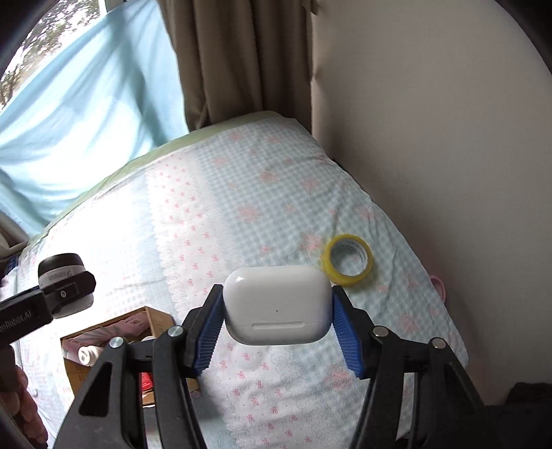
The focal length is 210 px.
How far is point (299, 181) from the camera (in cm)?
52.4
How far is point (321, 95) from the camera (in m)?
0.67
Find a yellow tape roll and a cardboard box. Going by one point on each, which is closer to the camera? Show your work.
Yellow tape roll: pixel (355, 244), depth ≈ 41.0 cm
Cardboard box: pixel (159, 320), depth ≈ 31.8 cm
Comparison: 31.8 < 41.0
Answer: cardboard box
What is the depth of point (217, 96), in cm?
60.3
